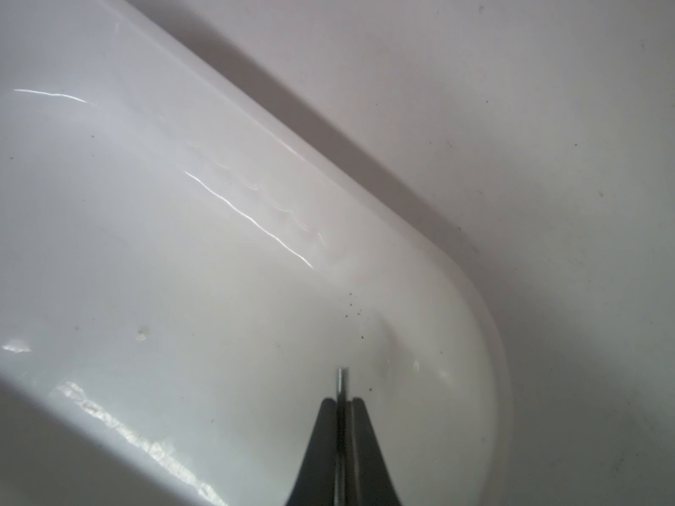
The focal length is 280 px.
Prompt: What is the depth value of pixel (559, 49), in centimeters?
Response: It's roughly 22.0cm from the lens.

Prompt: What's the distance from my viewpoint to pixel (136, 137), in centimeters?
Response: About 13.3cm from the camera.

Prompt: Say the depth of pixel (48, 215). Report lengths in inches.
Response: It's 4.8in away.

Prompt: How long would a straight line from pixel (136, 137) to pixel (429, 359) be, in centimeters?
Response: Just about 17.9cm.

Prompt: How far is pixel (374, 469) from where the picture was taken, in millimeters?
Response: Depth: 66mm.

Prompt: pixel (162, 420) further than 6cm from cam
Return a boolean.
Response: true

